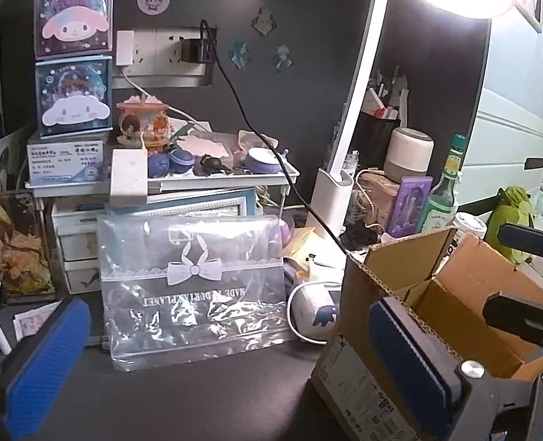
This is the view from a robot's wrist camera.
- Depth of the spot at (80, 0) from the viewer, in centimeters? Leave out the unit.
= 24.3
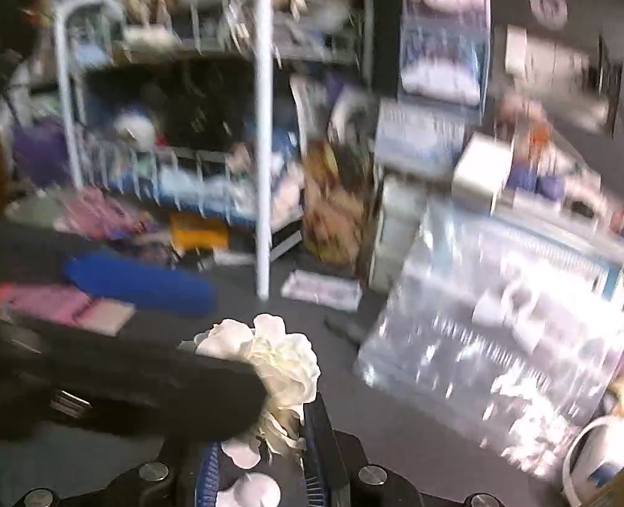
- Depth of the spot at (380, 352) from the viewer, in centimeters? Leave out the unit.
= 31.1
